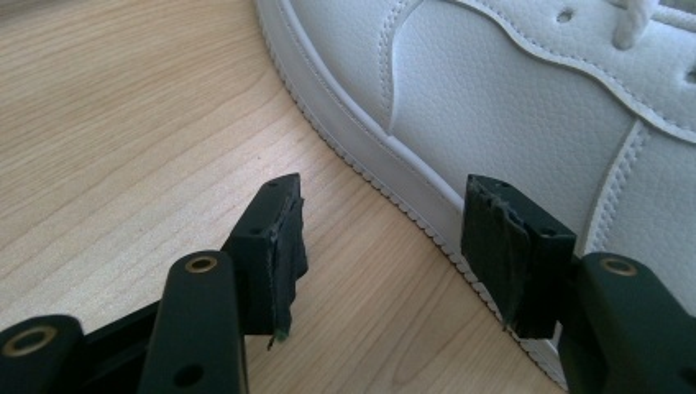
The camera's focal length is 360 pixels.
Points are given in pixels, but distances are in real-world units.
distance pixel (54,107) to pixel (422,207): 14.3 centimeters
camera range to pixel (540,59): 9.5 centimeters
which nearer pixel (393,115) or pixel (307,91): pixel (393,115)
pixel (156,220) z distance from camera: 12.7 centimeters
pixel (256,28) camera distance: 16.5 centimeters
